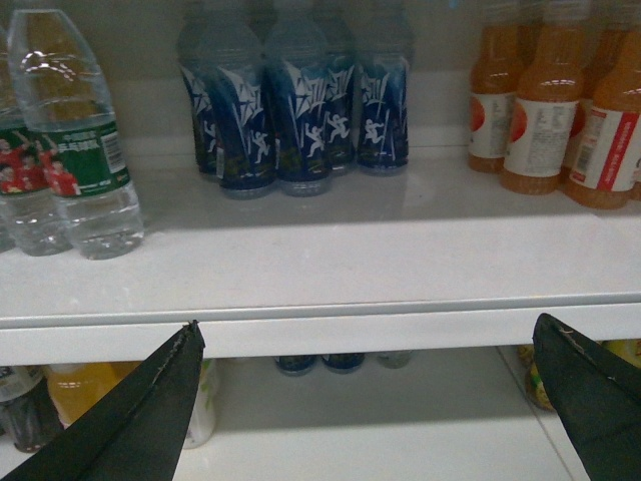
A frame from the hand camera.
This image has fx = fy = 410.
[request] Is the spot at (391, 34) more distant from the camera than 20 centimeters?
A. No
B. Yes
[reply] B
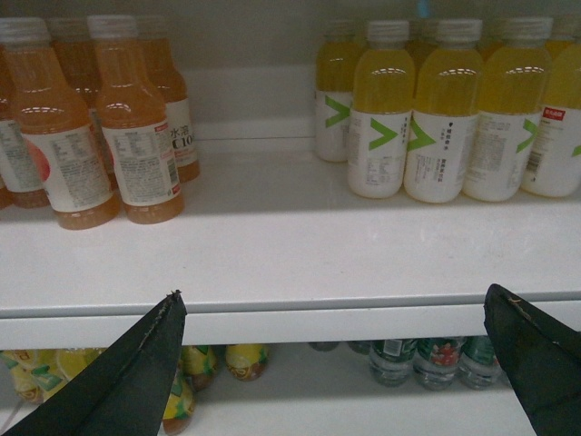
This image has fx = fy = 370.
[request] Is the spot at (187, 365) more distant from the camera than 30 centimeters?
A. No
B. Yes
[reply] B
